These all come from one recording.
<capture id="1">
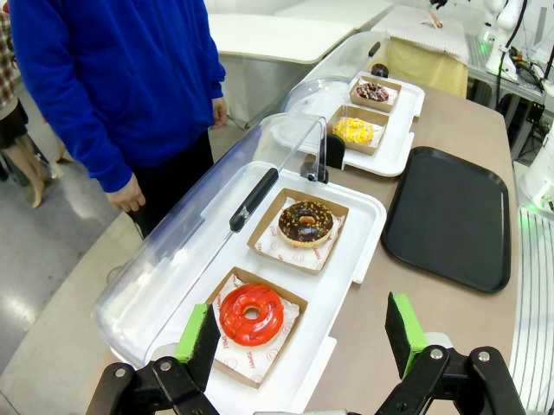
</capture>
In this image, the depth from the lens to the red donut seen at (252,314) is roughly 432 millimetres.
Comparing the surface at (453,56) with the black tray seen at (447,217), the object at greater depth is the surface at (453,56).
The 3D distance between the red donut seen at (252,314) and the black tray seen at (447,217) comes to 420 millimetres.
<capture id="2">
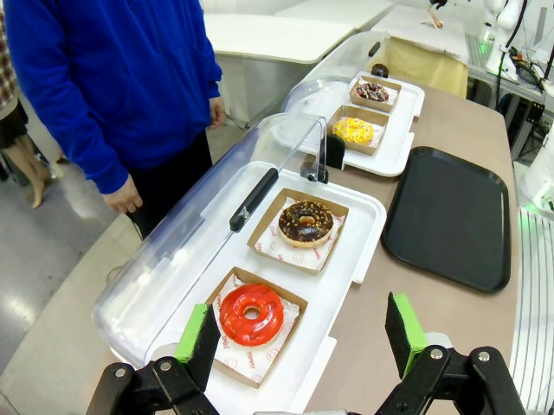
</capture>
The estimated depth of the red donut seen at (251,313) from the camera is 432 millimetres.
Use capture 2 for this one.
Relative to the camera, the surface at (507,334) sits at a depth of 397 millimetres.
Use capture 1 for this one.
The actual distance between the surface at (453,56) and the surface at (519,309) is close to 1139 millimetres.
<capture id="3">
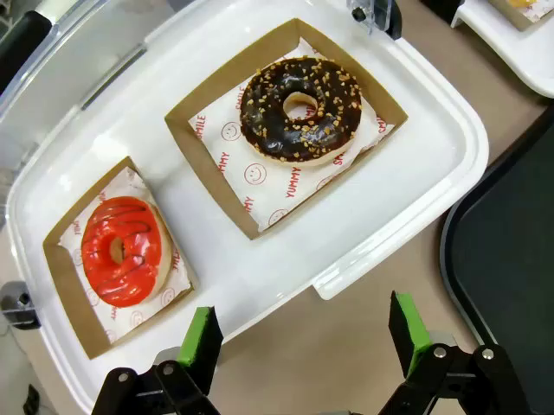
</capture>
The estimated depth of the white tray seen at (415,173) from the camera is 222 millimetres.
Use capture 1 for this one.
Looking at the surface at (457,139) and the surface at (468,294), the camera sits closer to the surface at (468,294).
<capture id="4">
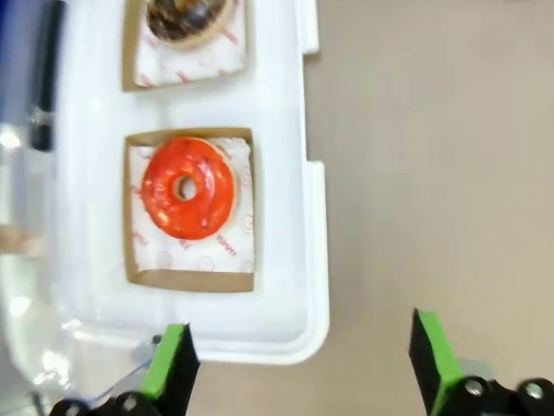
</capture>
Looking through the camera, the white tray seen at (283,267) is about 359 millimetres away.
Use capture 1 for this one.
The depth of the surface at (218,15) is 1644 millimetres.
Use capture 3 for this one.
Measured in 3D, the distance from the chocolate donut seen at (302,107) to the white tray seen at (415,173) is 101 millimetres.
